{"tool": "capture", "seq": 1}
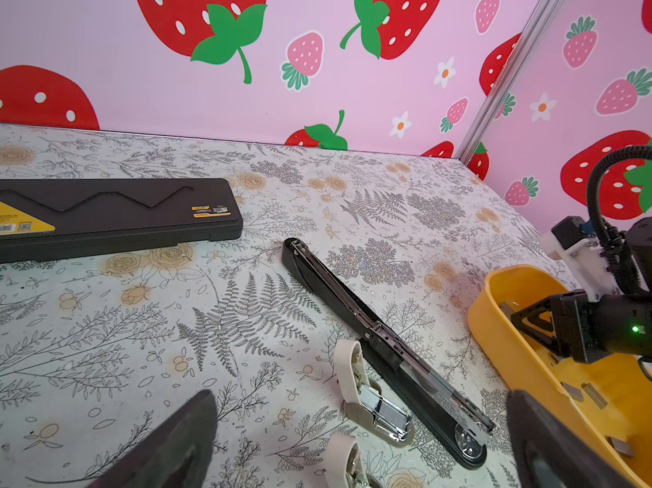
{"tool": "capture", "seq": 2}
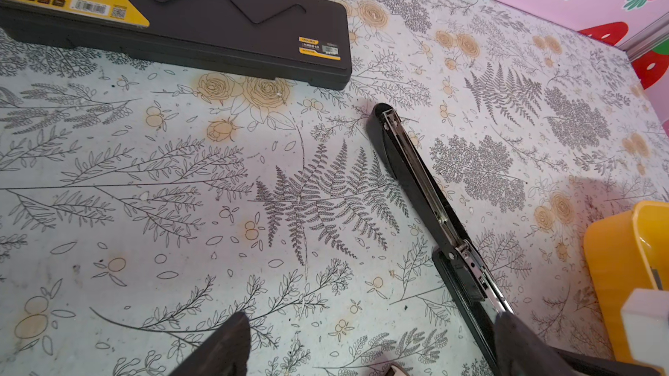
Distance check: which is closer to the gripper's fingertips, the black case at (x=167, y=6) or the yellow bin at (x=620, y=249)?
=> black case
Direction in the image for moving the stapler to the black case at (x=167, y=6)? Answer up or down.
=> up
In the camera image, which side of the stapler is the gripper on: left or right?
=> left
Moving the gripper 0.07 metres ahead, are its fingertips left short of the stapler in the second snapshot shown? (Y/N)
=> Y
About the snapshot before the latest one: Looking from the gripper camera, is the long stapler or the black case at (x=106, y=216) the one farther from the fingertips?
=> black case
